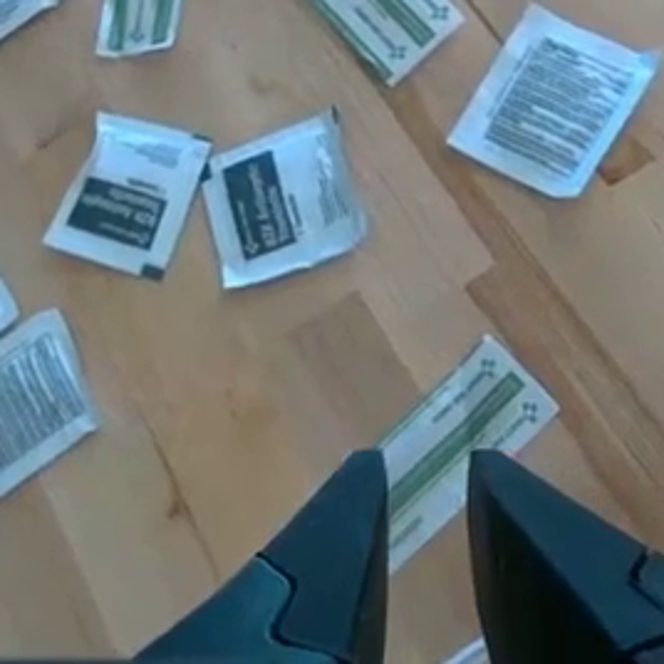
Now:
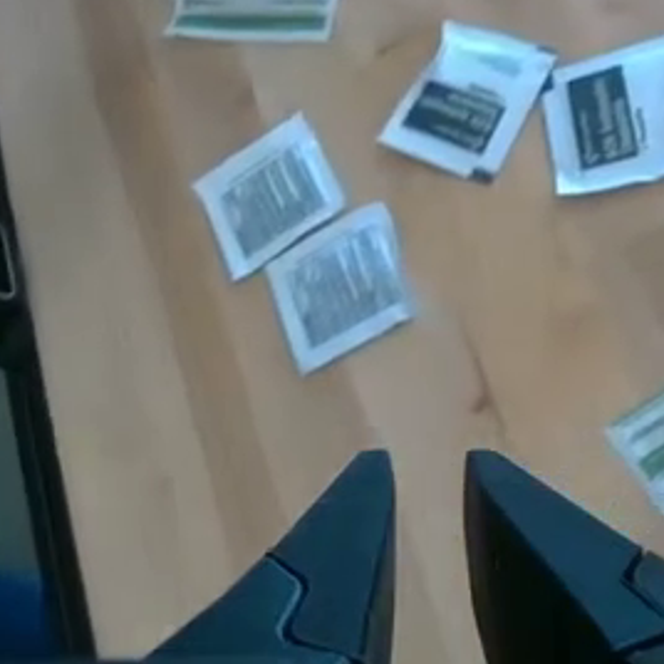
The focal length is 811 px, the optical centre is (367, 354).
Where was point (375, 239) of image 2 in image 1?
[52, 347]
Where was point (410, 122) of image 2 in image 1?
[74, 221]
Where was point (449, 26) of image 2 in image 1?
[103, 117]
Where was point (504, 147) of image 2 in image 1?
[170, 241]
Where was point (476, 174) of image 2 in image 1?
[146, 271]
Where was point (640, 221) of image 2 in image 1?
[304, 308]
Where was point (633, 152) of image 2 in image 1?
[290, 239]
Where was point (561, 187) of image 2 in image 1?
[227, 279]
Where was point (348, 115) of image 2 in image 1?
[12, 216]
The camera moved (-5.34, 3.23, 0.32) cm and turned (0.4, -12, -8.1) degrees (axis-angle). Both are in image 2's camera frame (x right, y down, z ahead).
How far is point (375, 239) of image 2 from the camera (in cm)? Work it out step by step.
In image 1: (52, 347)
Lens distortion: small
Without the rotation = (52, 347) rotated by (-0.4, 12, 8.1) degrees = (238, 323)
Parallax in x = 238 - 375 = -137 px
Pixels from centre = 238 - 367 = -129 px
Depth = (focal length * move right - pixels from centre * move ahead) / parallax = (811 * (-5.34) - (-129) * 0.32) / (-137) = (-4330.74 - (-41.28)) / (-137) = -4289.46 / (-137) = 31.3 cm
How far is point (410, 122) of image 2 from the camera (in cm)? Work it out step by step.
In image 1: (74, 221)
Lens distortion: small
Without the rotation = (74, 221) rotated by (-0.4, 12, 8.1) degrees = (274, 207)
Parallax in x = 274 - 410 = -136 px
Pixels from centre = 274 - 367 = -93 px
Depth = (focal length * move right - pixels from centre * move ahead) / parallax = (811 * (-5.34) - (-93) * 0.32) / (-136) = (-4330.74 - (-29.76)) / (-136) = -4300.98 / (-136) = 31.6 cm
